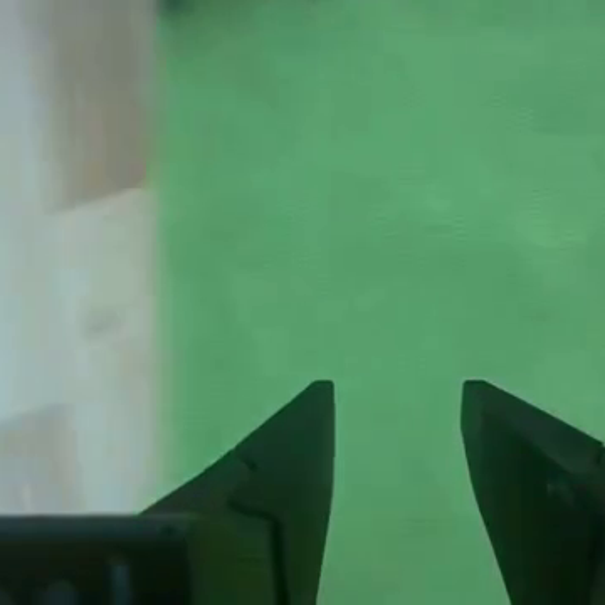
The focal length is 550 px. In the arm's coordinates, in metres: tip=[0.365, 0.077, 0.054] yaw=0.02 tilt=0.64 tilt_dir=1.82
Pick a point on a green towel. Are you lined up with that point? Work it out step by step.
Green towel: pixel (462, 170)
Spot straight below the gripper: (415, 417)
Offset right in the image ~ 0.019 m
Offset up in the image ~ 0.086 m
Image right, in the arm's axes = (cos(yaw), sin(yaw)) = (cos(0.02), sin(0.02)) = (1.000, 0.020)
Image up, in the arm's axes = (-sin(yaw), cos(yaw)) = (-0.020, 1.000)
Move = offset right * image right + offset up * image up = 0.019 * (1.000, 0.020) + 0.086 * (-0.020, 1.000) = (0.017, 0.086) m
Target = tip + move = (0.365, 0.077) + (0.017, 0.086) = (0.382, 0.163) m
Distance to move = sqrt(0.017**2 + 0.086**2) = 0.088 m
Lined up (within 0.02 m)? 0.088 >= 0.02, so no
